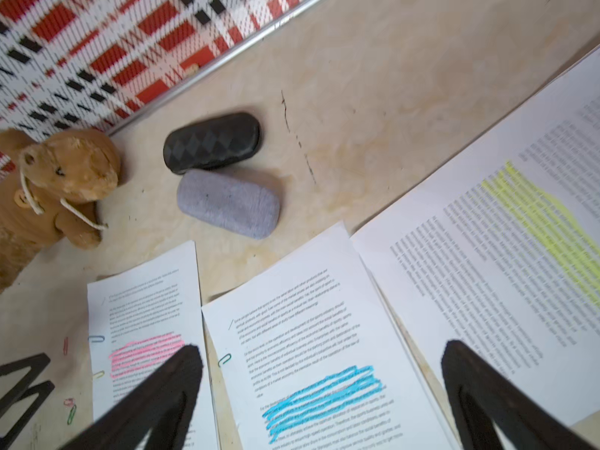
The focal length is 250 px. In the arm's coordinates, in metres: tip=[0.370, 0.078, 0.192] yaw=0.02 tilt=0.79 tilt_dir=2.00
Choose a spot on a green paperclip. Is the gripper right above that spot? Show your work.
Green paperclip: at (224, 360)
Spot straight below the gripper: (386, 319)
Gap right in the image ≈ -0.202 m
Gap up in the image ≈ -0.055 m
Image right, in the arm's axes = (cos(yaw), sin(yaw)) = (cos(0.02), sin(0.02)) = (1.000, 0.020)
Image up, in the arm's axes = (-sin(yaw), cos(yaw)) = (-0.020, 1.000)
Move = gap right * image right + gap up * image up = -0.202 * (1.000, 0.020) + (-0.055) * (-0.020, 1.000) = (-0.201, -0.059) m
Goal = tip + move = (0.370, 0.078) + (-0.201, -0.059) = (0.169, 0.019) m
Length of the move = sqrt((-0.201)^2 + (-0.059)^2) = 0.209 m
Lined up (within 0.02 m)? 0.209 >= 0.02, so no
